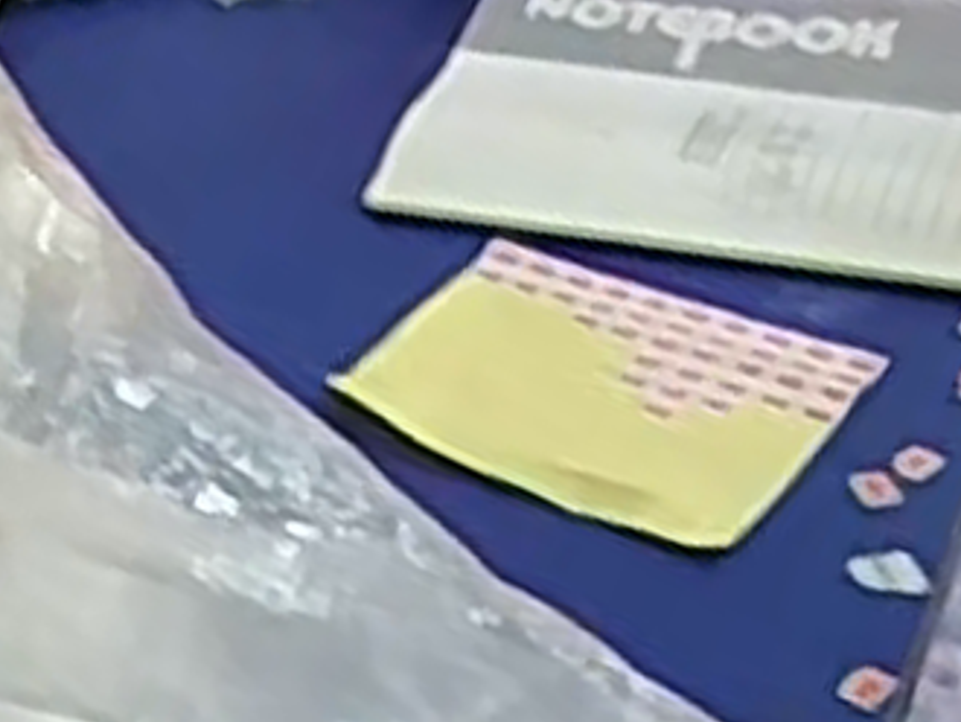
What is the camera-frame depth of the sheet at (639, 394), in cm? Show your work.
Opposite edges: (332, 387), (880, 360)
Physical size across the line of sight ≈ 14.5 cm
Size in pixels = √((880 - 332)² + (387 - 360)²) = 549 px
Focal length ≈ 2270 px
Depth = focal length × physical size / size in pixels = 2270 × 14.5 / 549 = 60.0 cm
